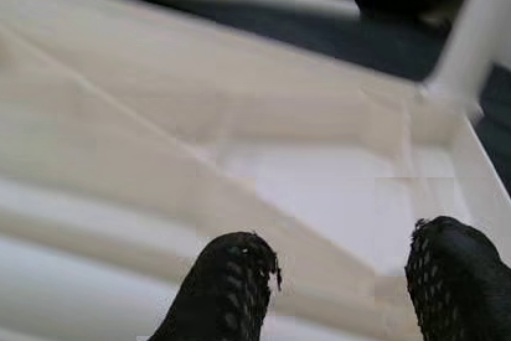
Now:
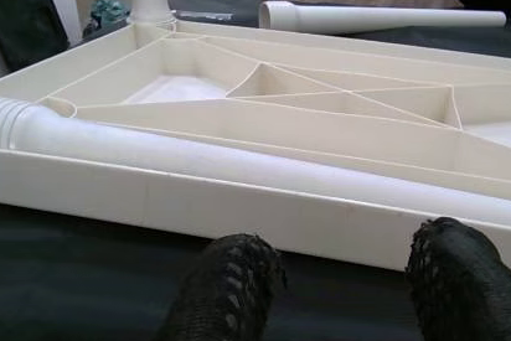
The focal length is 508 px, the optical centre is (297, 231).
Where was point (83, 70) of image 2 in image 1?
out of view
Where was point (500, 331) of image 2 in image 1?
on the gripper
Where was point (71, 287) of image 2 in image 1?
out of view
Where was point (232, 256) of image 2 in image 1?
on the gripper
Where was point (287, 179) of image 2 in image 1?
out of view
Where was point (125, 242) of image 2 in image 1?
out of view
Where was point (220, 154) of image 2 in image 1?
out of view
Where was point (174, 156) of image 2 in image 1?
out of view
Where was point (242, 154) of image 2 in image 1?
out of view
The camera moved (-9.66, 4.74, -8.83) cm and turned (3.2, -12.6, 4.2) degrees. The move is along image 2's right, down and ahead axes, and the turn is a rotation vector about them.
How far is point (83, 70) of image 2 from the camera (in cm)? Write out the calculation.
Match in image 1: out of view, so can't triangulate
Depth ≈ 42.1 cm
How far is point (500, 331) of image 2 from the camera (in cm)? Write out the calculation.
Match in image 1: it moves with the camera, so can't triangulate
Depth ≈ 6.4 cm
